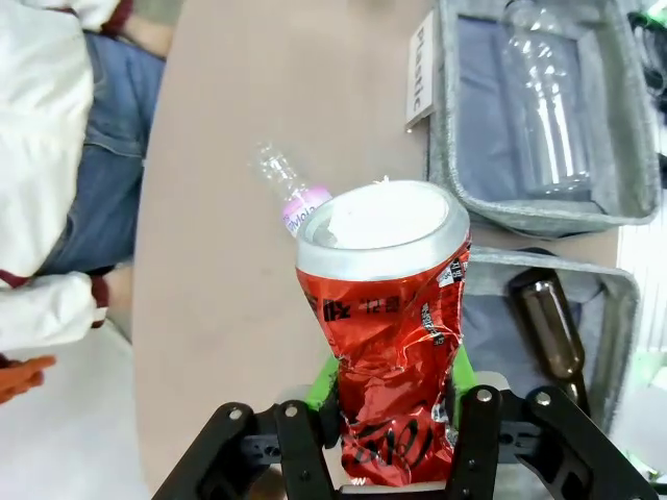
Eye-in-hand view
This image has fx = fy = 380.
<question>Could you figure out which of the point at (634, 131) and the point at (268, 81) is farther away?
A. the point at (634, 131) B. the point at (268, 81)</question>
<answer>B</answer>
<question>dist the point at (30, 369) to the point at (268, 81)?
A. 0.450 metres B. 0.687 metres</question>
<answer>B</answer>
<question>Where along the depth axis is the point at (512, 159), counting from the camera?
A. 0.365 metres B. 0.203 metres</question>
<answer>A</answer>
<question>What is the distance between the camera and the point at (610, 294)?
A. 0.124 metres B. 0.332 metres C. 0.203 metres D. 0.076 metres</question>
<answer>B</answer>
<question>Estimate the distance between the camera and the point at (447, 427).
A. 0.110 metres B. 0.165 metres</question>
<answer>A</answer>
